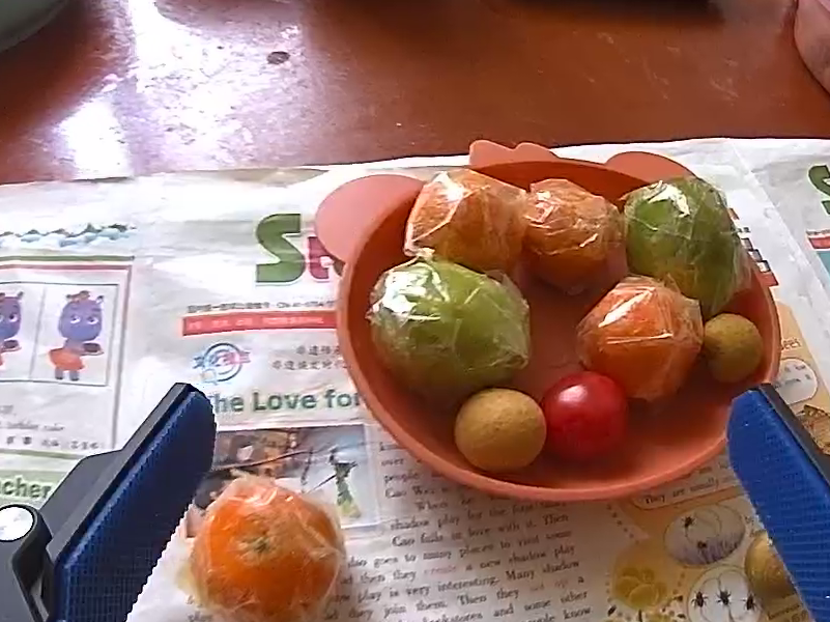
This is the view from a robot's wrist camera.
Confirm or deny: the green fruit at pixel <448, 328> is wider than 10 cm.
nope
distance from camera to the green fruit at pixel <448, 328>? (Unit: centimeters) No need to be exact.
The z-distance from the camera to the green fruit at pixel <448, 328> is 18 cm.
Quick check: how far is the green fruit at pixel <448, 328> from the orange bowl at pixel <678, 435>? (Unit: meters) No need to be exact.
Going straight from the green fruit at pixel <448, 328> to the orange bowl at pixel <678, 435> covers 0.09 m.
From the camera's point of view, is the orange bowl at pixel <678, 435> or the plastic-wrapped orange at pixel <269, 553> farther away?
Of the two, the plastic-wrapped orange at pixel <269, 553> and the orange bowl at pixel <678, 435>, the farther is the orange bowl.
